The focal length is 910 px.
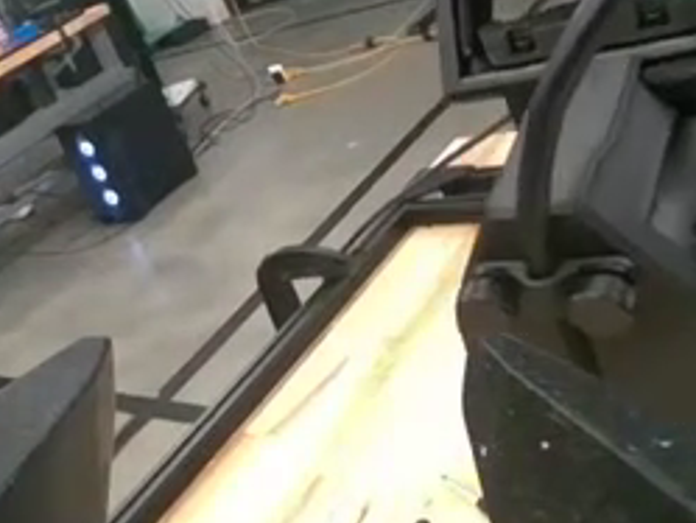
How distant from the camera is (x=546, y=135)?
0.180 meters

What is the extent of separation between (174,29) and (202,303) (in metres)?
3.233

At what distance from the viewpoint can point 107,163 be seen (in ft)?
12.588

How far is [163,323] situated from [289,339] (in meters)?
2.258

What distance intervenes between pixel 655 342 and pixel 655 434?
0.120m

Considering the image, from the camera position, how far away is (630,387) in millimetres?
207

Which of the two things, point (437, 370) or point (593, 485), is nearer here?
point (593, 485)

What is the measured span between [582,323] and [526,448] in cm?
10.7

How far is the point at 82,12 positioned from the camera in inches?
158.90

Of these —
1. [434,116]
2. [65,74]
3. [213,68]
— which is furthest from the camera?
[213,68]

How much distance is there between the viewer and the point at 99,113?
3.808 m

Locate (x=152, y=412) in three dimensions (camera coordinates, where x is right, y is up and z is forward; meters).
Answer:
(-0.545, -0.417, 2.476)

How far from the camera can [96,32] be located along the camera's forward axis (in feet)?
13.543

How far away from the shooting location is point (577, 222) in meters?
0.186

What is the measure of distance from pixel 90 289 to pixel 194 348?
878 mm

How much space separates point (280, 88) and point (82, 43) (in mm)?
1178

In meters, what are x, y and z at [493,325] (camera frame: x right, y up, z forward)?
(0.031, -0.014, 0.209)

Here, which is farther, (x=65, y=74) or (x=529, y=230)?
(x=65, y=74)

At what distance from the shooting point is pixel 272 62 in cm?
530.6

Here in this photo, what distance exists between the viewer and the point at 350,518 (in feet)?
1.855

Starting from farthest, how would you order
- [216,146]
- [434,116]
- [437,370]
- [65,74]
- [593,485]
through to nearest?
[216,146] > [65,74] > [434,116] > [437,370] > [593,485]

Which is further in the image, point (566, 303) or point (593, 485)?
point (566, 303)

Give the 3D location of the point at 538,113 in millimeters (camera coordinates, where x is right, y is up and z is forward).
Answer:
(36, 29, 179)
